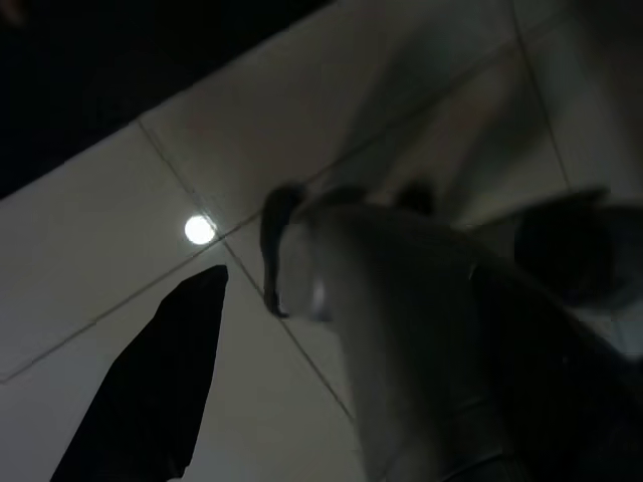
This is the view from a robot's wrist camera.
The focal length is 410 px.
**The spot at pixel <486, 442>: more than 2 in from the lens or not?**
Yes

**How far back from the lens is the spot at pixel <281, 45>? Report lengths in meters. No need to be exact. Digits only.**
0.53

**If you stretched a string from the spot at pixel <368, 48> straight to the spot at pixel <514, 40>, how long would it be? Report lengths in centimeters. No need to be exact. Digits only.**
21

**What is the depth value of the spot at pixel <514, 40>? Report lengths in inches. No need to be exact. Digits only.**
22

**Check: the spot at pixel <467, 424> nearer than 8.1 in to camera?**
Yes

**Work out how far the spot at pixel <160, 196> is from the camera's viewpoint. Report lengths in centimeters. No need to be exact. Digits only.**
55

